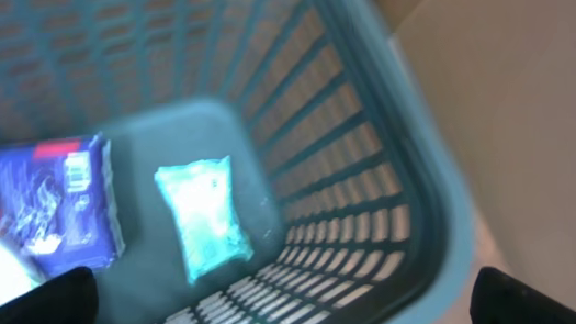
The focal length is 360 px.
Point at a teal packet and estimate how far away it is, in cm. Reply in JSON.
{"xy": [194, 183], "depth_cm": 42.2}
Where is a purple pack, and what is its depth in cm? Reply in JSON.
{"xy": [36, 186], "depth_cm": 33.0}
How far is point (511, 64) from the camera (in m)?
0.52
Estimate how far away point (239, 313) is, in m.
0.30
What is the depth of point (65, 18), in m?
0.25
